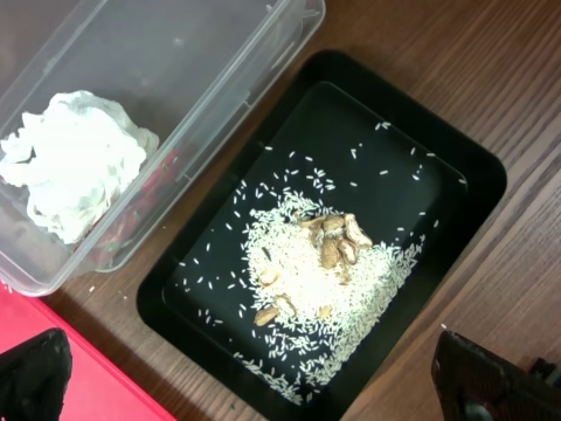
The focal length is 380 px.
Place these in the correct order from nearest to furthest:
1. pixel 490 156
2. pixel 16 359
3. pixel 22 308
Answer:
pixel 16 359 → pixel 490 156 → pixel 22 308

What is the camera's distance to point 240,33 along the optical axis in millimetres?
343

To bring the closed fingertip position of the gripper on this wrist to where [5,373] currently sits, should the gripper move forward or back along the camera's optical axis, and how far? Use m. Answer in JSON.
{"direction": "back", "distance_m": 0.028}

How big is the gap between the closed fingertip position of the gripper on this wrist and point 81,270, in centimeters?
22.2

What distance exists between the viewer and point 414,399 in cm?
33.3

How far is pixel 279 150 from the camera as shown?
33.8cm

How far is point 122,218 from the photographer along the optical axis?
0.835 feet

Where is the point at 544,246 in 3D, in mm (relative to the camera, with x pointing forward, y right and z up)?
(342, 226, -31)

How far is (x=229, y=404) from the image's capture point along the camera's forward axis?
32.9cm

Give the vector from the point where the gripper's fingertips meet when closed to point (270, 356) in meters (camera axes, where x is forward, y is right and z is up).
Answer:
(0.234, -0.001, -0.091)

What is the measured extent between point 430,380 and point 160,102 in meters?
0.34

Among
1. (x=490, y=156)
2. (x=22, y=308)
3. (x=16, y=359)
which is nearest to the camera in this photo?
(x=16, y=359)

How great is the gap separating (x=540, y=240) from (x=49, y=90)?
460mm

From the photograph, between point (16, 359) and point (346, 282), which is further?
point (346, 282)

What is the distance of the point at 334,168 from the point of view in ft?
1.11

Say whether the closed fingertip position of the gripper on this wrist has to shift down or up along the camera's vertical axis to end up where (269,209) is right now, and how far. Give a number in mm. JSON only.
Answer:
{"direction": "up", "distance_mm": 35}

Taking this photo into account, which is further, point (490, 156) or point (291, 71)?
point (291, 71)

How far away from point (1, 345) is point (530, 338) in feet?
1.53

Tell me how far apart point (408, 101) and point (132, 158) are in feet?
0.73

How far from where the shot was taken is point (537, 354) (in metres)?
0.34

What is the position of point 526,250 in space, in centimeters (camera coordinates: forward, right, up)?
(34.1, 21.1, -3.5)

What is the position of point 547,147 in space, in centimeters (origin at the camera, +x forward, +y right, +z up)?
(34.6, 23.2, 5.5)

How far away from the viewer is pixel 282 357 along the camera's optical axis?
1.079ft

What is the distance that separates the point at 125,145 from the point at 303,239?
0.547 feet

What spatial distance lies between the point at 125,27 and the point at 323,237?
10.45 inches

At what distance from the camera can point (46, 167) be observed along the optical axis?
0.990 feet
